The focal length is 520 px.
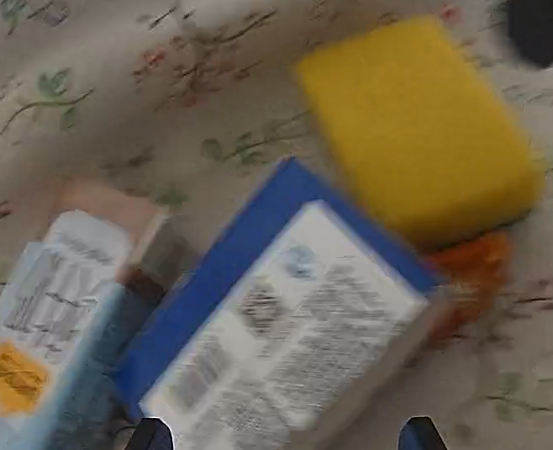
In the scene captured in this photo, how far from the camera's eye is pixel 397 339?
11.6 cm

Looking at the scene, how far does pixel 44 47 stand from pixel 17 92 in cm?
1.8

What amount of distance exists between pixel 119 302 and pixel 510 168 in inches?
5.03

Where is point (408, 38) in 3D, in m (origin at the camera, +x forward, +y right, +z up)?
(0.179, 0.048, 0.070)

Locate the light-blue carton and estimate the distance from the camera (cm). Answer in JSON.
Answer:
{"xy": [44, 354], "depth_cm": 14.8}

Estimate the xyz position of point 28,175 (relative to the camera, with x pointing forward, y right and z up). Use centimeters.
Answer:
(17.9, -9.3, 2.1)

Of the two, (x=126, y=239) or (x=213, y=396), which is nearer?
(x=213, y=396)

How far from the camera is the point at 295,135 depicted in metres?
0.207

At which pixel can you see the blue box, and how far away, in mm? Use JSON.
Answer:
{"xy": [287, 346], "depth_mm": 122}

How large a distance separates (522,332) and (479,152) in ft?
0.193

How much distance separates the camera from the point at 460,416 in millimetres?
143

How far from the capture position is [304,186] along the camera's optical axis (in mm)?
132

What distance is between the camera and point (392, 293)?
0.115 m

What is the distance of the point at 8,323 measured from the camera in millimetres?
156

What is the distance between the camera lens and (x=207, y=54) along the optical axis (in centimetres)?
18.0

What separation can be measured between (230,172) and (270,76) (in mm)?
41

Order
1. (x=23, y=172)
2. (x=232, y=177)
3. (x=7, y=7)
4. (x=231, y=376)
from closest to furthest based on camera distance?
1. (x=231, y=376)
2. (x=7, y=7)
3. (x=23, y=172)
4. (x=232, y=177)

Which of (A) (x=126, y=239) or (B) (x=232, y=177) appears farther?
(B) (x=232, y=177)

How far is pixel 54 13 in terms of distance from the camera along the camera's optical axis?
0.516 ft
